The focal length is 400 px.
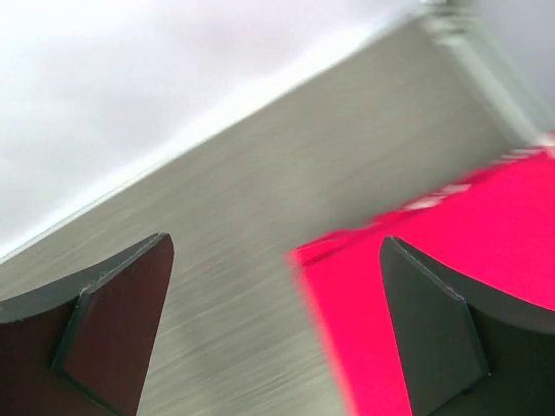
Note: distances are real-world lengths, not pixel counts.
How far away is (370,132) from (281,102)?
0.386ft

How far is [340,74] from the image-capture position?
474 millimetres

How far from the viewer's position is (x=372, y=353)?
0.327m

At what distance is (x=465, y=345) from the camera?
82 mm

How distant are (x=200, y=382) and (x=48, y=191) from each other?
11.88 inches

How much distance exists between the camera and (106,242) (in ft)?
1.711

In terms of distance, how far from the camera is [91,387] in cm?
9.0

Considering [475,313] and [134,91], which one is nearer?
[475,313]

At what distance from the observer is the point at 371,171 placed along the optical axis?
0.439 m

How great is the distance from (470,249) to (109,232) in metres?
0.427

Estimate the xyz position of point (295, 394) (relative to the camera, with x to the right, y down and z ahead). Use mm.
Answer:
(18, 192, 415)

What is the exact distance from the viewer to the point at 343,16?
457mm

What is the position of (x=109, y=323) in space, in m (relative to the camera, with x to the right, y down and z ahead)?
(-0.041, 0.028, 0.099)

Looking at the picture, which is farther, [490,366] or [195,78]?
[195,78]

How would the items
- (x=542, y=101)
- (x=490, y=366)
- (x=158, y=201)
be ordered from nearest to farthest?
(x=490, y=366) → (x=542, y=101) → (x=158, y=201)

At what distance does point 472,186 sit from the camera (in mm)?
328

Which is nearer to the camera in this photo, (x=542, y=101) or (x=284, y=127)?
(x=542, y=101)

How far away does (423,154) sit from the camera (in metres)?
0.426

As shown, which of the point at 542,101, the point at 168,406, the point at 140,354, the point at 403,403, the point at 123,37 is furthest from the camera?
the point at 168,406

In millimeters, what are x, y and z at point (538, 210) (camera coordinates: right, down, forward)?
(203, 2, 307)

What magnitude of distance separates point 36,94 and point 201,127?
193mm

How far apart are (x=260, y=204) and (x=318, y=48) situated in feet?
0.671

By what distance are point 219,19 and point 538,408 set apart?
40.0 cm
